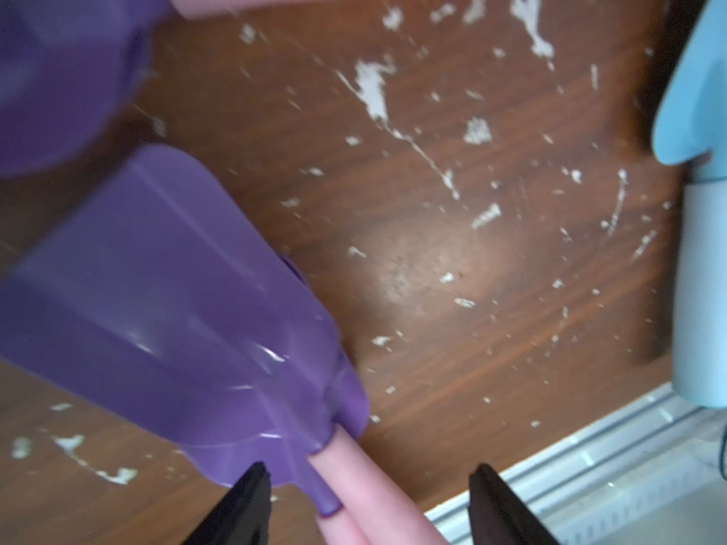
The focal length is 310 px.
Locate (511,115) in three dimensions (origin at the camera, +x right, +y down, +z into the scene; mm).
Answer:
(55, -54, 113)

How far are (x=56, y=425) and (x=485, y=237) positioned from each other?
17.7 centimetres

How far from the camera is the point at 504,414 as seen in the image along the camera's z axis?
0.165m

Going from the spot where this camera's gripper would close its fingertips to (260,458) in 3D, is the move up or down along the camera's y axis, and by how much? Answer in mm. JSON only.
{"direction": "down", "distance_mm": 22}

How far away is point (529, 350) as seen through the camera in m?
0.154

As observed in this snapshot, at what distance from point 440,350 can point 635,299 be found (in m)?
0.113

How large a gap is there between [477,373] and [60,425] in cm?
17.2

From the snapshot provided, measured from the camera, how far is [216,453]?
125 millimetres

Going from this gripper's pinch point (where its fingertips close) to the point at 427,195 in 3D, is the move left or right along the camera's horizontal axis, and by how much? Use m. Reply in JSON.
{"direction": "right", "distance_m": 0.023}

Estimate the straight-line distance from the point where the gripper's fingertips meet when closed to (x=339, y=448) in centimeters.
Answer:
3.0

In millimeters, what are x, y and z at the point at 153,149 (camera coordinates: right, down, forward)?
(-60, -33, 89)

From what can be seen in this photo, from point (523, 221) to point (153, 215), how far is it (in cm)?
13.6

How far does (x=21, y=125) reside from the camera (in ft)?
0.249

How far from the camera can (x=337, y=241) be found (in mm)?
113

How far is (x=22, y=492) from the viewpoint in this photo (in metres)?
0.116

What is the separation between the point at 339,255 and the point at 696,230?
0.161m

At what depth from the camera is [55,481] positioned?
0.118 m

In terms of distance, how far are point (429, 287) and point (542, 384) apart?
0.311 ft

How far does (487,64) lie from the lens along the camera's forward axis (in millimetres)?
106

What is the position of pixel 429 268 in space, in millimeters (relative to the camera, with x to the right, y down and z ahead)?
(27, -1, 125)

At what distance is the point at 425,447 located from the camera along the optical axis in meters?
0.157

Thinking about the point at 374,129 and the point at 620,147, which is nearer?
the point at 374,129

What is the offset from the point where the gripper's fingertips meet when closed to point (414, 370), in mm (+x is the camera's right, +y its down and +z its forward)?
(23, -11, 46)

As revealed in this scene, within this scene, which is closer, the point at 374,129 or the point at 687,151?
the point at 374,129
